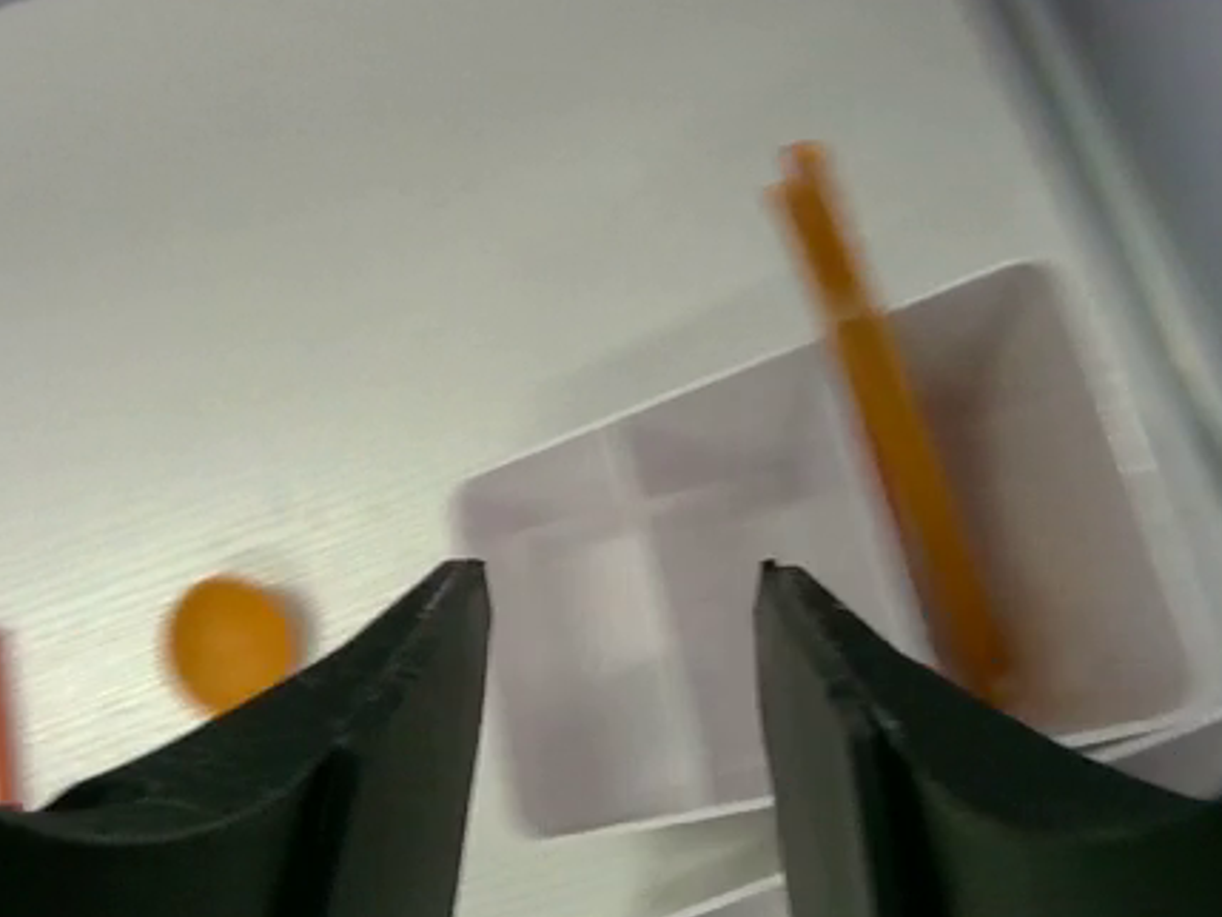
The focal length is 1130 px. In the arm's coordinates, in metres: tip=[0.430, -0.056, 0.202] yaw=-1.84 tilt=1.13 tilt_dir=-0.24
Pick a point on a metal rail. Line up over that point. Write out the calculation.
Metal rail: at (1140, 237)
Where the gripper would land: (674, 676)
Offset right in the picture ≈ 0.163 m
Offset up in the picture ≈ 0.147 m
Picture right, in the arm's axes = (cos(yaw), sin(yaw)) = (cos(-1.84), sin(-1.84)) = (-0.266, -0.964)
Picture up, in the arm's axes = (-sin(yaw), cos(yaw)) = (0.964, -0.266)
Move = offset right * picture right + offset up * picture up = 0.163 * (-0.266, -0.964) + 0.147 * (0.964, -0.266) = (0.098, -0.196) m
Goal = tip + move = (0.430, -0.056) + (0.098, -0.196) = (0.528, -0.252) m
Distance to move = sqrt(0.098^2 + (-0.196)^2) = 0.219 m
Lined up before moving (within 0.02 m)? 0.219 >= 0.02, so no
